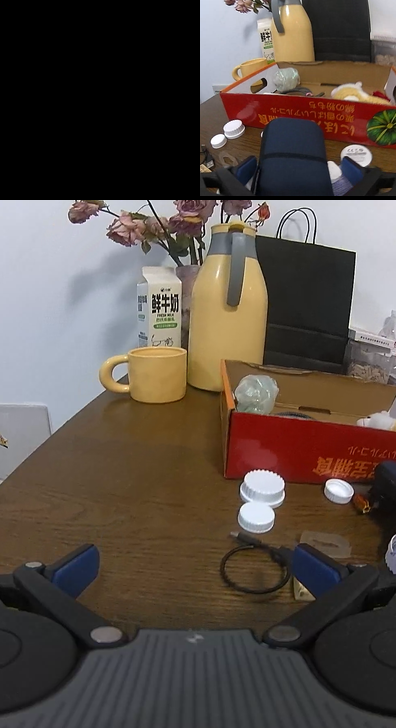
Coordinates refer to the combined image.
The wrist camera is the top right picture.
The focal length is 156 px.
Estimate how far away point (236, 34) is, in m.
0.806
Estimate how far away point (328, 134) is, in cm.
22.0
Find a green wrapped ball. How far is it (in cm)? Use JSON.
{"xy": [285, 77], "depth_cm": 37.1}
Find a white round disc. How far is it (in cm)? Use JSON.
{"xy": [355, 154], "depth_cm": 18.5}
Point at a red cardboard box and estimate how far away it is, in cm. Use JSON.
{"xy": [320, 114], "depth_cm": 20.5}
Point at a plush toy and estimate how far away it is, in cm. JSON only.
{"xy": [353, 94], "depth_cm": 20.7}
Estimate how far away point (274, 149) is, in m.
0.130
